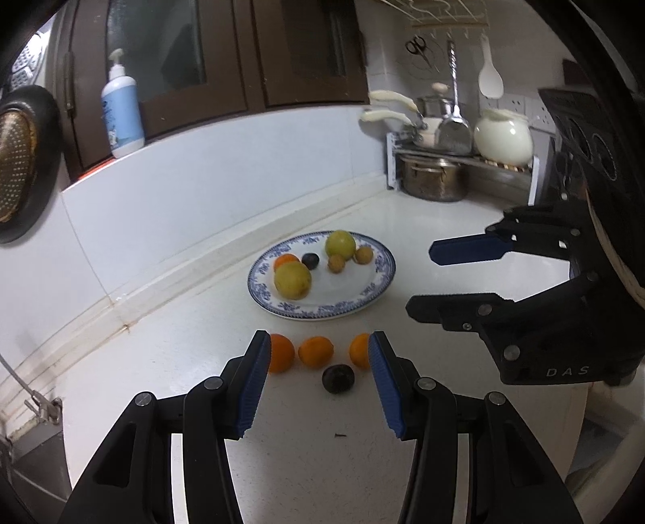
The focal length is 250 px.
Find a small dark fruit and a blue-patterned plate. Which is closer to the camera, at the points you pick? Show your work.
Small dark fruit: pixel (337, 377), depth ≈ 20.3 cm
Blue-patterned plate: pixel (334, 295), depth ≈ 32.2 cm
Compare the depths: 20.3 < 32.2
Answer: small dark fruit
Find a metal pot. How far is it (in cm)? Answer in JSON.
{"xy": [428, 179], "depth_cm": 53.1}
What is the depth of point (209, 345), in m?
0.277
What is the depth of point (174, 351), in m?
0.270
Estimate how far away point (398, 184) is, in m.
0.641
